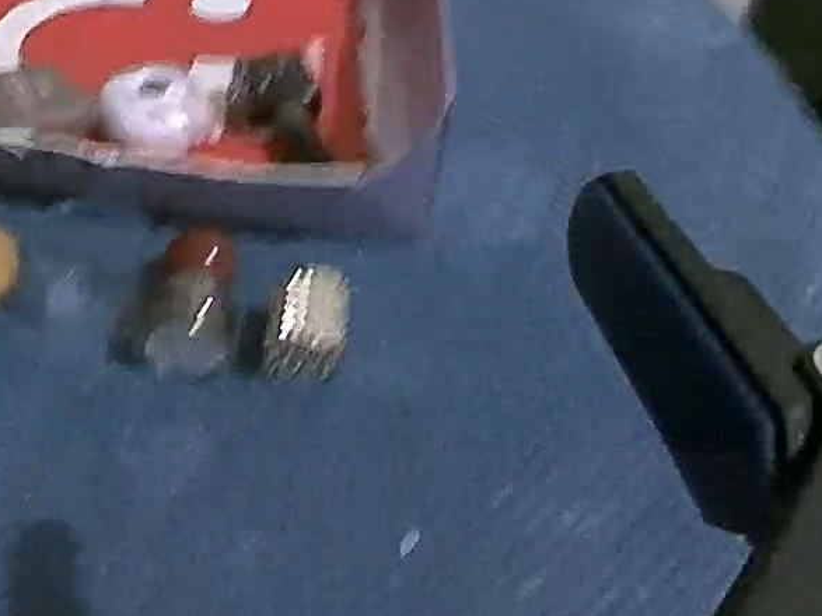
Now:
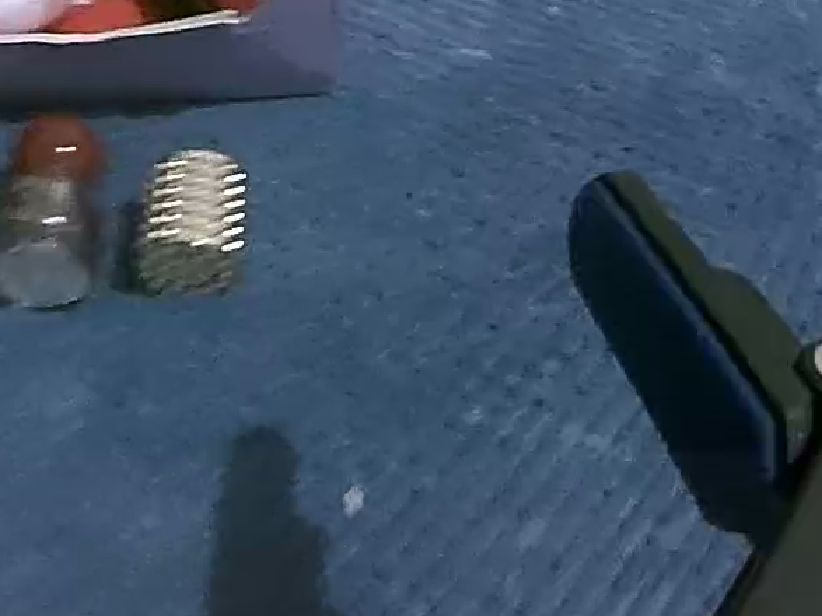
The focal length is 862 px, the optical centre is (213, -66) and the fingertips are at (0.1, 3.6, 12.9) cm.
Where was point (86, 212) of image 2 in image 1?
[225, 309]
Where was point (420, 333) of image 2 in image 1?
[471, 430]
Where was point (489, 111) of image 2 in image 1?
[538, 276]
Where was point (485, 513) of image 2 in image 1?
[497, 563]
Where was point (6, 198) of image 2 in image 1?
[158, 289]
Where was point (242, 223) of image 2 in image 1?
[338, 334]
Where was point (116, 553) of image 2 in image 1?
[220, 567]
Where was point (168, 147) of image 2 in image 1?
[290, 267]
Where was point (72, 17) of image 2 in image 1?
[207, 148]
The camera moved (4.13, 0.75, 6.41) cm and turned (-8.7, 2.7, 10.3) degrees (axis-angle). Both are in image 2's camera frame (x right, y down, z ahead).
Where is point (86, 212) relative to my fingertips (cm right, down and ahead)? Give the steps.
Same point in image 1: (225, 309)
Lens distortion: too large to triangulate
Depth ≈ 20.6 cm
Right of the camera ≈ -3.2 cm
Down from the camera ≈ 6.9 cm
Offset = (right, down, depth) − fingertips = (-3.2, 6.9, 20.6) − (0.1, 3.6, 12.9) = (-3.3, 3.3, 7.7) cm
Between the fingers? no
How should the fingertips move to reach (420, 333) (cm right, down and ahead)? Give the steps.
Same point in image 1: (471, 430)
Lens distortion: too large to triangulate
Depth ≈ 18.5 cm
Right of the camera ≈ 4.9 cm
Down from the camera ≈ 9.5 cm
Offset = (right, down, depth) − fingertips = (4.9, 9.5, 18.5) − (0.1, 3.6, 12.9) = (4.8, 5.9, 5.6) cm
Between the fingers? no
